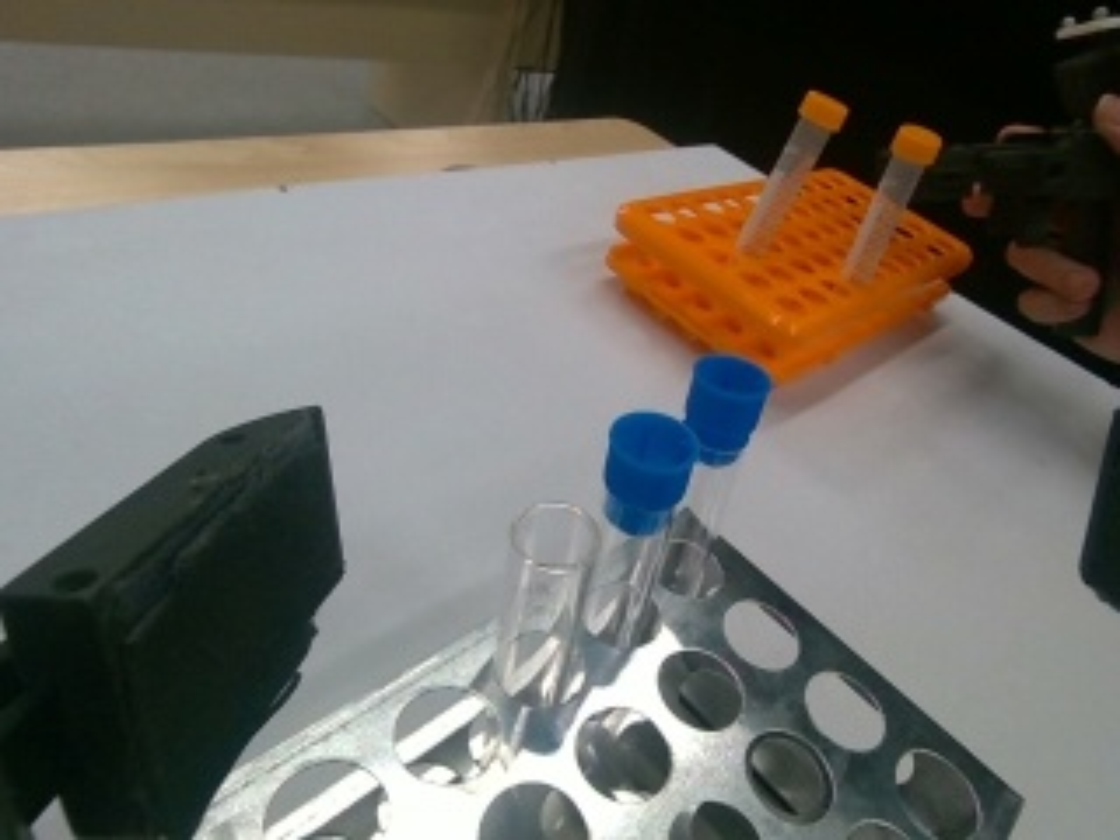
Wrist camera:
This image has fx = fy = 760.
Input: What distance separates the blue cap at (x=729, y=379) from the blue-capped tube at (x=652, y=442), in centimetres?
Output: 2.9
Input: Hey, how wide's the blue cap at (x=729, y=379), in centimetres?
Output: 1.5
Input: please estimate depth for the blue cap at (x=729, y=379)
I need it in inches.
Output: 6.2
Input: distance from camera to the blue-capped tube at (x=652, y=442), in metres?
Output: 0.138
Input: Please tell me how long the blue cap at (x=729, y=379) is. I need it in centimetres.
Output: 2.3
